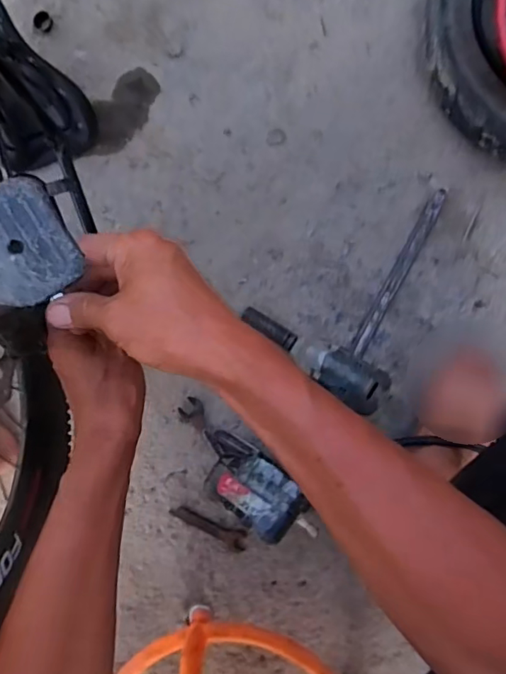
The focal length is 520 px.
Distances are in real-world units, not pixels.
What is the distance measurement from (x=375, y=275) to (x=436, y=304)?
0.088m

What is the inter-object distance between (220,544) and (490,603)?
1.625 feet

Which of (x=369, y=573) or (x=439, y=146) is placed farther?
(x=439, y=146)

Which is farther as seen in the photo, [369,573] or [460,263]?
[460,263]

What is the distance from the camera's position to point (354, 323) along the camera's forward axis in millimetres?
689

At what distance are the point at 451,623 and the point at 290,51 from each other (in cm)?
69.0

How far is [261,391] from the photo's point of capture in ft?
0.967

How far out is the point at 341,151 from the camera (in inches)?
27.22

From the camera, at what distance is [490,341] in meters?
0.665

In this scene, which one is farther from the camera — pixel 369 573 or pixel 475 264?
pixel 475 264

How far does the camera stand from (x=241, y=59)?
27.80 inches

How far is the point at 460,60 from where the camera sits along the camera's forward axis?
0.593 meters

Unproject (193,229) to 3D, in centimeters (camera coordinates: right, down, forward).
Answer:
(-8.3, -14.9, 71.6)

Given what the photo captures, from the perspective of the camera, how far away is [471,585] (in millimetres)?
252

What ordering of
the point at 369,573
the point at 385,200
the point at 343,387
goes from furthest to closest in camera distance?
the point at 385,200, the point at 343,387, the point at 369,573

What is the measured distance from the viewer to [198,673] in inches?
21.33

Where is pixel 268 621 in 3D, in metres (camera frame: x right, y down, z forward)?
(0.020, 0.377, 0.684)

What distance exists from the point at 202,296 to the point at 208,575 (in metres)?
0.509

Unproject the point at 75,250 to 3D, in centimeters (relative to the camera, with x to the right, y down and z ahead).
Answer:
(-4.2, -2.1, 12.3)

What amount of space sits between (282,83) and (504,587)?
2.136 feet

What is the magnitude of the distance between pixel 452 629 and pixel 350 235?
20.21 inches

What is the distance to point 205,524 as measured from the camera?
69.8 centimetres

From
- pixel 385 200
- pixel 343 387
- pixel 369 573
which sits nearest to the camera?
pixel 369 573
